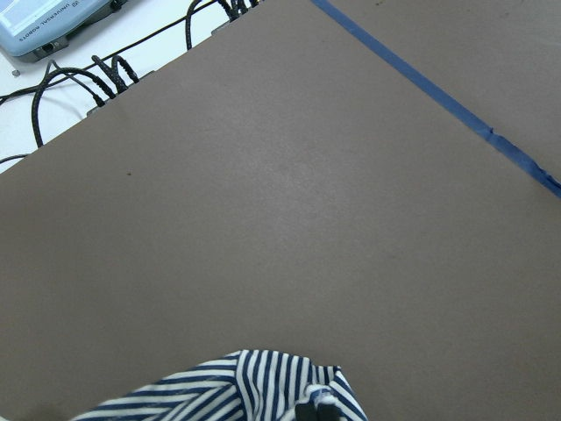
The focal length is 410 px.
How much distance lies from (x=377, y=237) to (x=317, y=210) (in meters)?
0.043

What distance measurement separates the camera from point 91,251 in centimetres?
28.7

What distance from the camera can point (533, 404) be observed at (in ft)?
0.667

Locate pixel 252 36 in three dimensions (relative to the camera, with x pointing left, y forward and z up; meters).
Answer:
(0.025, 0.355, 0.151)

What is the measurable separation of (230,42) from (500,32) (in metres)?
0.218

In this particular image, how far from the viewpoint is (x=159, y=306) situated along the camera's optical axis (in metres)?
0.260

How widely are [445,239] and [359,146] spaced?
8.7cm

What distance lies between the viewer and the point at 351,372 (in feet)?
0.736

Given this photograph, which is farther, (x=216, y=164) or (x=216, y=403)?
(x=216, y=164)

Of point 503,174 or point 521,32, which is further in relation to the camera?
point 521,32

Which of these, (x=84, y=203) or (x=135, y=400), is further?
(x=84, y=203)

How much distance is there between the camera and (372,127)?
29.2cm

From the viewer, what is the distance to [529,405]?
204 millimetres

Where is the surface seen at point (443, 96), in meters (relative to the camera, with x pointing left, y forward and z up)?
(-0.118, 0.293, 0.082)

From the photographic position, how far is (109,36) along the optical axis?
0.541m

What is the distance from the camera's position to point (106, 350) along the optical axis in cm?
25.2

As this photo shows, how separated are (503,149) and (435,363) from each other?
0.146m

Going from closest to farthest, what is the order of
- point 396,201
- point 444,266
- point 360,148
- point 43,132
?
1. point 444,266
2. point 396,201
3. point 360,148
4. point 43,132

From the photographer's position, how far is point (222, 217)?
11.08 inches

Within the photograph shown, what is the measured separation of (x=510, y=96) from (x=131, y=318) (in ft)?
0.978

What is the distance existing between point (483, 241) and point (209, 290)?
171 millimetres

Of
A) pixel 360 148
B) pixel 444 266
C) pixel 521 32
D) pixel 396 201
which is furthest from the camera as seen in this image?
pixel 521 32

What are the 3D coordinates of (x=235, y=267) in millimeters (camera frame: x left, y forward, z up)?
(30, 263, -38)
